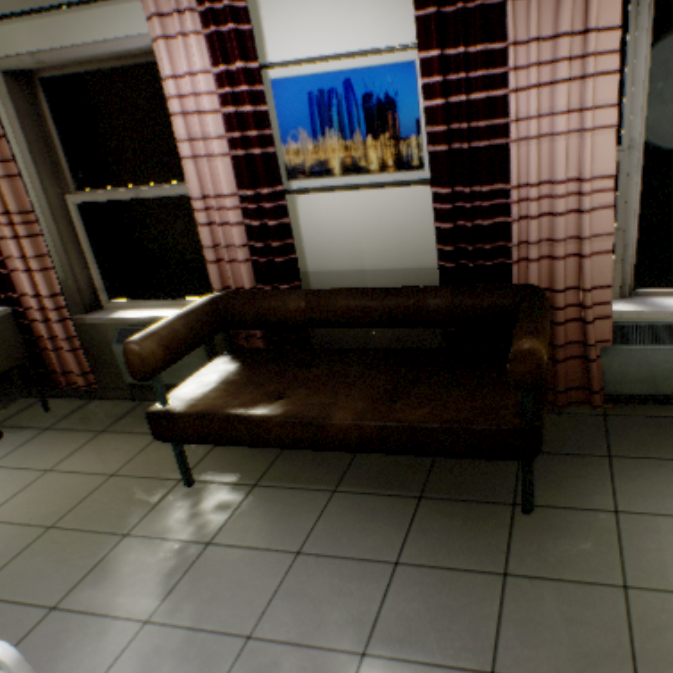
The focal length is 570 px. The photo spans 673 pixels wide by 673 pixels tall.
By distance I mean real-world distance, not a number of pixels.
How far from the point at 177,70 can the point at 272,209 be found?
91 cm

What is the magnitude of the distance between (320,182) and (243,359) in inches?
47.5

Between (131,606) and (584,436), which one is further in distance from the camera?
(584,436)

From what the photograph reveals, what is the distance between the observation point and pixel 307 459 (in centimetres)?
355

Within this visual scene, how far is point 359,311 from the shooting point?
339cm

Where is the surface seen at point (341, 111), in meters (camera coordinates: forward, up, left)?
(3.41, 1.27, -0.06)

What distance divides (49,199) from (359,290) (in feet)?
7.93

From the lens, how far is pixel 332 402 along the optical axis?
301 cm

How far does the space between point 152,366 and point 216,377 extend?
489mm

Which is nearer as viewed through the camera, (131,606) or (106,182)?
(131,606)

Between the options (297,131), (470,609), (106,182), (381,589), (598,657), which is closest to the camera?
(598,657)

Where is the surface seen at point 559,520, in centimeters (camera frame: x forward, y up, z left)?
(263, -91, -110)

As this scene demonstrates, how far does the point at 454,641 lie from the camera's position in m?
2.11

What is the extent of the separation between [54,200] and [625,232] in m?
3.84

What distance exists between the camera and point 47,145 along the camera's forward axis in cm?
434

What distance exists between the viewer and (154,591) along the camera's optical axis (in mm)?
2688

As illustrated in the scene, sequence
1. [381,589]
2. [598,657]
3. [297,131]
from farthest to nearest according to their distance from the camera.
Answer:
[297,131] → [381,589] → [598,657]

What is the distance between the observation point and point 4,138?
165 inches

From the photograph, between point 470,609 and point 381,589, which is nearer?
point 470,609

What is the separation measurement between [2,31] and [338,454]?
132 inches

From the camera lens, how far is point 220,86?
3486 millimetres

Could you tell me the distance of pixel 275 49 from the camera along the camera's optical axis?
11.3ft

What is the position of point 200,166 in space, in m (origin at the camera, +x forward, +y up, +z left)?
(3.70, 1.01, 0.79)
